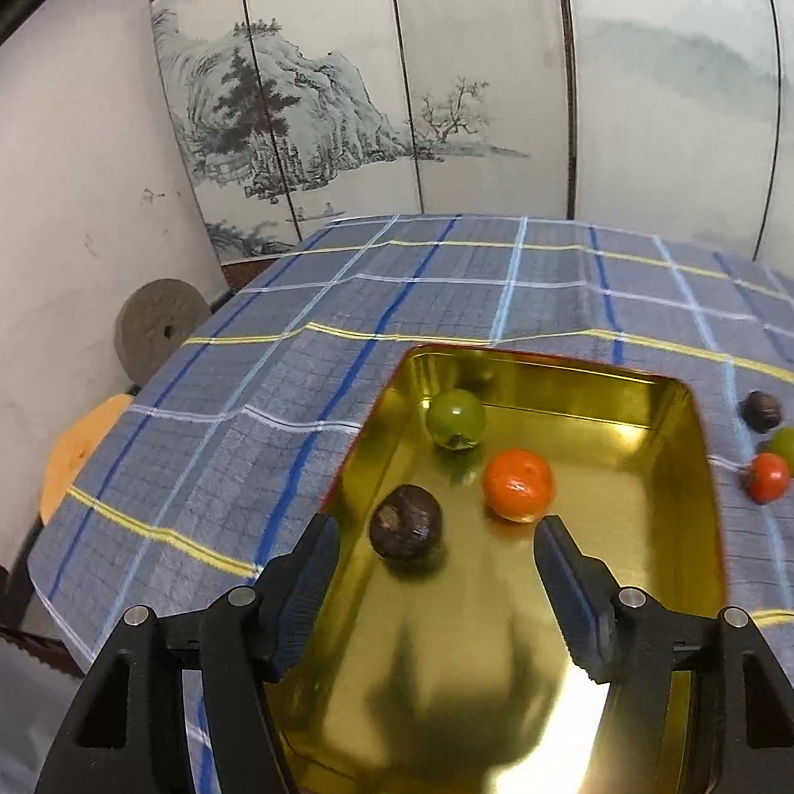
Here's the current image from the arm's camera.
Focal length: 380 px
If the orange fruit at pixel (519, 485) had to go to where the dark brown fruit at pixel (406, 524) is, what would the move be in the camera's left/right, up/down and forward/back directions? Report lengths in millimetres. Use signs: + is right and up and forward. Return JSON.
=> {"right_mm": -55, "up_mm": -16, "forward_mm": -9}
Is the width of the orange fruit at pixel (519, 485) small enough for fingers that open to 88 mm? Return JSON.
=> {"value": true}
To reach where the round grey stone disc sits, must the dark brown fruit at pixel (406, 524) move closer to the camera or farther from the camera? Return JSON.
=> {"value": "farther"}
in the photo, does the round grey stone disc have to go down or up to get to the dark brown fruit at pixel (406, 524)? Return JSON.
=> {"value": "down"}
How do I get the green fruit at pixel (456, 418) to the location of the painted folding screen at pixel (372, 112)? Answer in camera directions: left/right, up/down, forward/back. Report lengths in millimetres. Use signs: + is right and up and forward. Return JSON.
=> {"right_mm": -198, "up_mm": 909, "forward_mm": 634}
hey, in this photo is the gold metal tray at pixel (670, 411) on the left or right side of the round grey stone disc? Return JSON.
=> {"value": "right"}
